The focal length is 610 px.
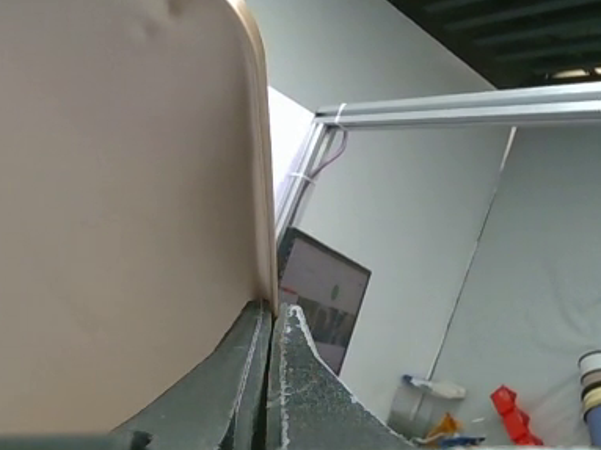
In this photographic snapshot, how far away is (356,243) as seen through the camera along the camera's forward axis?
3.032m

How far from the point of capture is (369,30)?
2960mm

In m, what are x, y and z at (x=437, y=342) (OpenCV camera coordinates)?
(0.768, 0.661, 3.448)

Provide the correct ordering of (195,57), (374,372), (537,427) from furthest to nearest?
(374,372) → (537,427) → (195,57)

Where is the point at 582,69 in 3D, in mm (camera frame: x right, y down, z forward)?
(1494, -822, 3187)

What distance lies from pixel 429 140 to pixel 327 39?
82.1 centimetres

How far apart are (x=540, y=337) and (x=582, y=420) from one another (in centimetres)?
45.7

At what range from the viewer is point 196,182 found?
0.458 feet

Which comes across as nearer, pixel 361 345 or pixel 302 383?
pixel 302 383

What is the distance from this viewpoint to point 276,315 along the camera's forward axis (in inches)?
5.53

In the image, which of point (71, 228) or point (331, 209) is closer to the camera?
point (71, 228)

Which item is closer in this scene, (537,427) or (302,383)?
(302,383)

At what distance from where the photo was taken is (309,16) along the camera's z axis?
2741mm

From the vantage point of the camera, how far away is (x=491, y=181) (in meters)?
3.580

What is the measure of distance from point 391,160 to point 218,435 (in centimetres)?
308.8

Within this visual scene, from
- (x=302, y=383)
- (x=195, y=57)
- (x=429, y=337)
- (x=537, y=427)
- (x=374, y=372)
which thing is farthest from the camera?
(x=429, y=337)

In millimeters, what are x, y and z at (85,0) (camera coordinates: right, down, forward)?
(-46, -48, 130)

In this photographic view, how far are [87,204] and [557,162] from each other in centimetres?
357.4

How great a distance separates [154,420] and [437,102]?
732 mm

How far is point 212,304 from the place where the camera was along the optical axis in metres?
0.147

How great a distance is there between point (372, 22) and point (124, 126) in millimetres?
3018

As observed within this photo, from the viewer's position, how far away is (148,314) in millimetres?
148

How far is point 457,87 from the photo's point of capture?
11.170 ft
